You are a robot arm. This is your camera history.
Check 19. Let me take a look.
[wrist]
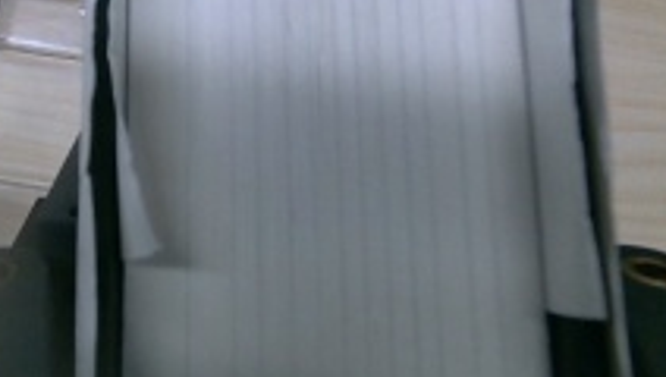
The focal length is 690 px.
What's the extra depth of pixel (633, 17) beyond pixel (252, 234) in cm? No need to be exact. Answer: 24
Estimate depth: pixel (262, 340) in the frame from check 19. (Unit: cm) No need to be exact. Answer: 7
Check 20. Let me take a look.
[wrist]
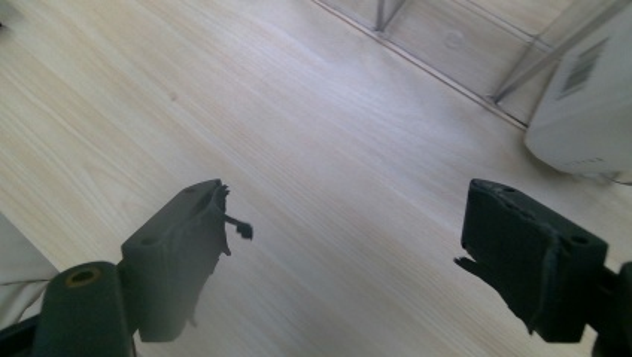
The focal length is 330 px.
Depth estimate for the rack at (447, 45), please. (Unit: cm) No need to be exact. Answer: 20
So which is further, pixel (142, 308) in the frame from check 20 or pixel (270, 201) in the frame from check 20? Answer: pixel (270, 201) in the frame from check 20
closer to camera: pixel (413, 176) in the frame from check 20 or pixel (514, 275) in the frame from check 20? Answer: pixel (514, 275) in the frame from check 20
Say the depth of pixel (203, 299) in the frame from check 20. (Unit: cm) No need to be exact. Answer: 21
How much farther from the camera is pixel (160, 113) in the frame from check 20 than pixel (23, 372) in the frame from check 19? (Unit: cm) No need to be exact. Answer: 17
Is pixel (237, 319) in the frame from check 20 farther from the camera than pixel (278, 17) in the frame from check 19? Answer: Yes
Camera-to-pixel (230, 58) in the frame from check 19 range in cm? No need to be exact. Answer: 7
